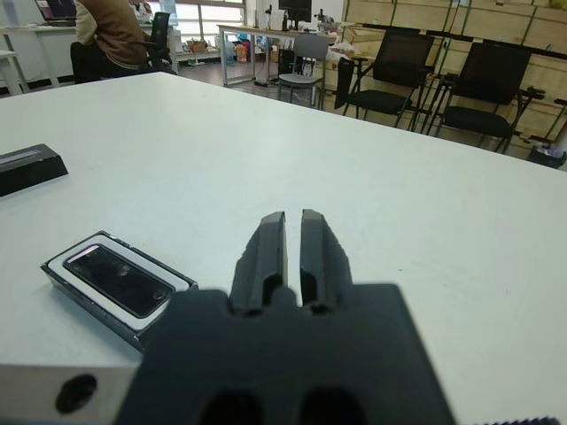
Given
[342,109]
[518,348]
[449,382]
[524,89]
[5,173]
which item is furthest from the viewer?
[342,109]

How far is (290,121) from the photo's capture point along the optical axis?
566 mm

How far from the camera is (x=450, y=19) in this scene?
2.176 metres

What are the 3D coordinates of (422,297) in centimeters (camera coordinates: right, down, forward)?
(10.7, 5.8, 21.7)

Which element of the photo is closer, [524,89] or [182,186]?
[182,186]

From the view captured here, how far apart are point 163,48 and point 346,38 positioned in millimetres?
1881

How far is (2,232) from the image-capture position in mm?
237

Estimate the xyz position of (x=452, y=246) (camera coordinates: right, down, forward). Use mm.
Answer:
(167, 20, 274)

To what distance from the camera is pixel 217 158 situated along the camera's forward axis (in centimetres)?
39.8

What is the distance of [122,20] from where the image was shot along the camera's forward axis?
70.25 inches

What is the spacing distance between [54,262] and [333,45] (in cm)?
319.3

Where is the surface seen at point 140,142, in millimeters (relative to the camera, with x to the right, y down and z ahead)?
(-242, -135, 418)

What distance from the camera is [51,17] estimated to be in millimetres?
2749

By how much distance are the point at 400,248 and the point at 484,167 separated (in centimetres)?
30.5

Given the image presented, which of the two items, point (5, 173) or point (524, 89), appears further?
point (524, 89)

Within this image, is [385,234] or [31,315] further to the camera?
[385,234]

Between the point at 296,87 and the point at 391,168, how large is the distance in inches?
95.59

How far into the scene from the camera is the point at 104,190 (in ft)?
0.995

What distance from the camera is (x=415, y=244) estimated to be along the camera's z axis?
271mm

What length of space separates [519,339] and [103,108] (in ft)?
2.442

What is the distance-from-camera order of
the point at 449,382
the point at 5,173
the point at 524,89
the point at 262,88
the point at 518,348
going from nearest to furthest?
the point at 449,382 → the point at 518,348 → the point at 5,173 → the point at 524,89 → the point at 262,88

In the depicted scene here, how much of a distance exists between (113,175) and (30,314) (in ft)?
0.671

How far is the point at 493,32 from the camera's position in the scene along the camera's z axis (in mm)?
1975
